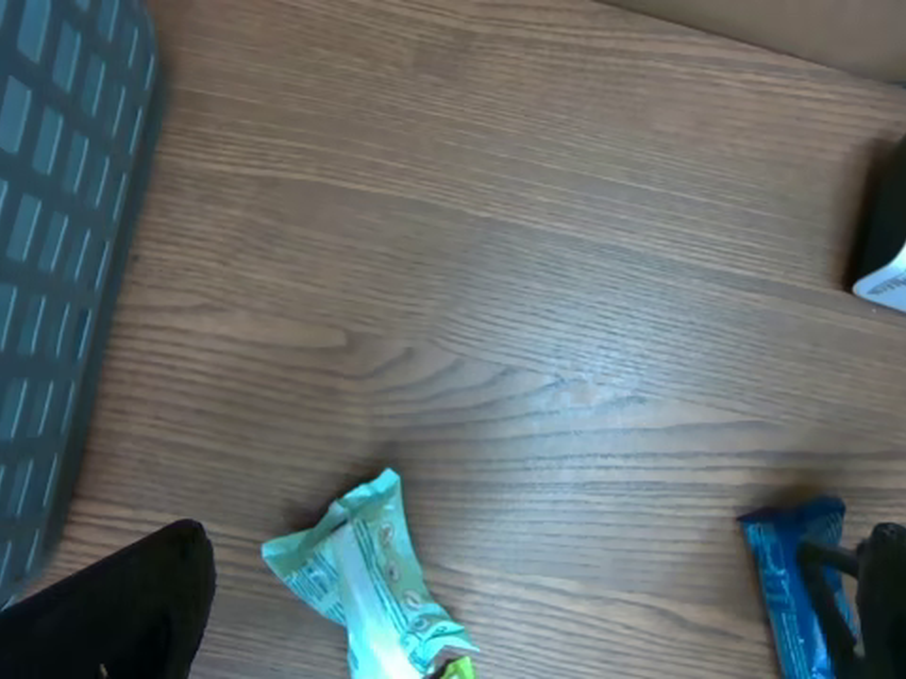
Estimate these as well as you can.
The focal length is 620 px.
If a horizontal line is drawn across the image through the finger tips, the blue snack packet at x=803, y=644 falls below it.
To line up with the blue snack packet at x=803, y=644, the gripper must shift right.
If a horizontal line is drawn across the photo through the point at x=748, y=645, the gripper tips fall above it.
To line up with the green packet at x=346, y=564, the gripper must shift left.
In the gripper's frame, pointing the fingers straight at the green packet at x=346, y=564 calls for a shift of 3.6 inches to the left and 6.6 inches down.
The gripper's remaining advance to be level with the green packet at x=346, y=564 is 6.3 inches.
